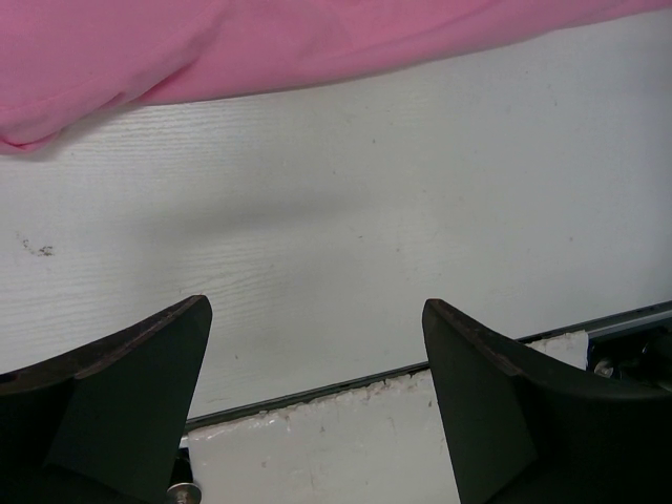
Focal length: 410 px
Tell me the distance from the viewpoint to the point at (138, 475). 9.6 cm
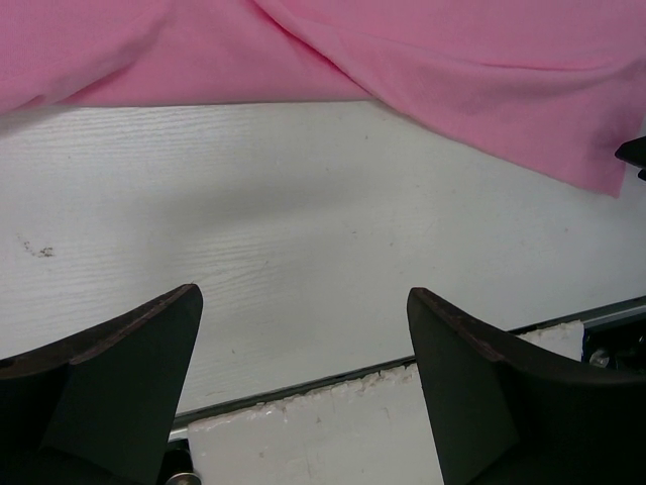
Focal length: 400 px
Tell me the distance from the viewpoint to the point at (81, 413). 7.5 cm
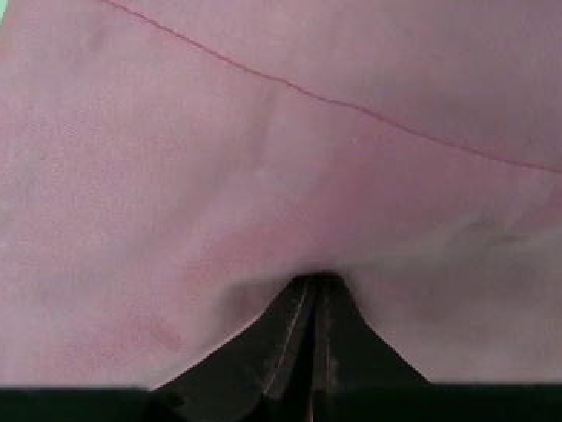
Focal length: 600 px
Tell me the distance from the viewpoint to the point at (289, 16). 12.2 cm
